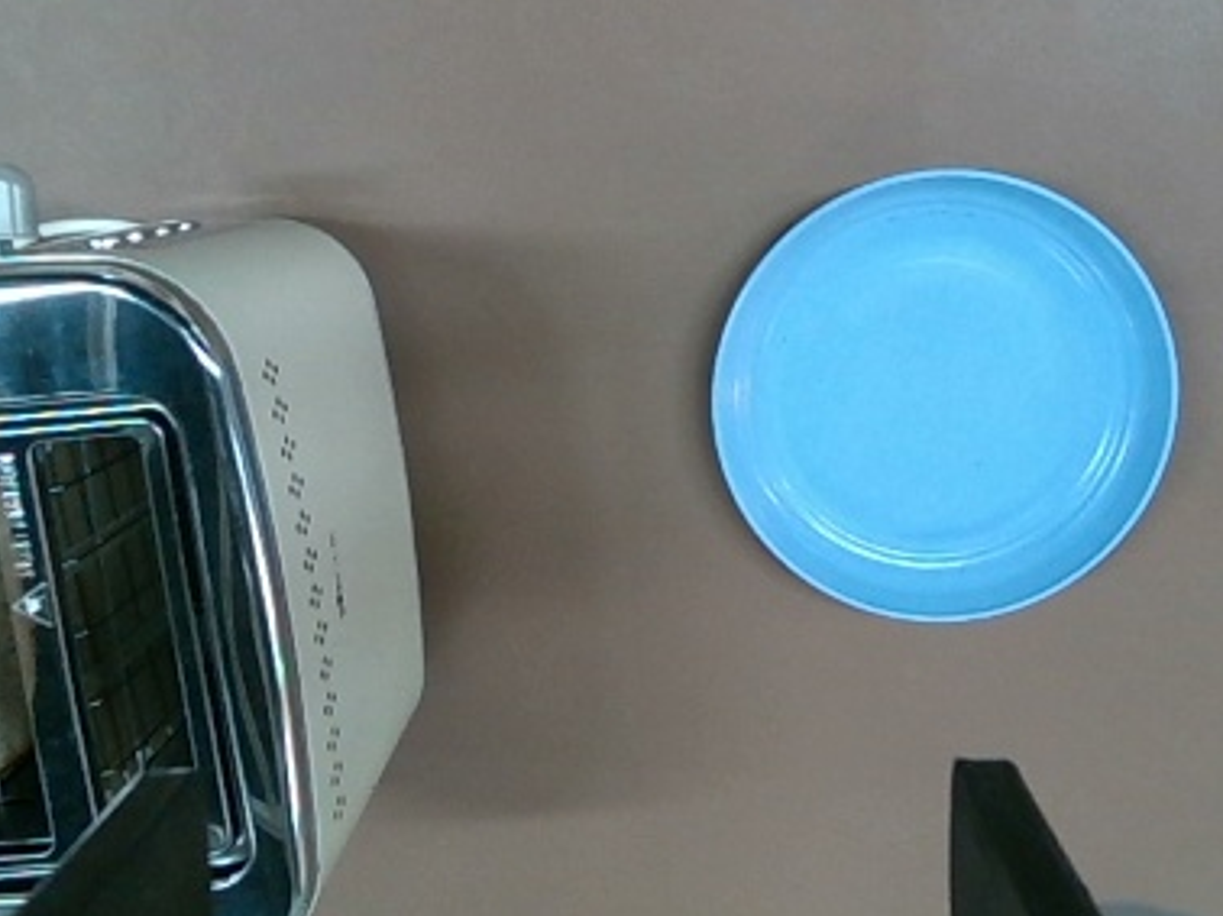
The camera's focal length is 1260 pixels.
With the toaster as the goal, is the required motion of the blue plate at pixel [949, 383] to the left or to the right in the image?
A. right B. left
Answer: B.
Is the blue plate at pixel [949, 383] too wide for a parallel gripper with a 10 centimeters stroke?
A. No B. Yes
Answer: B.
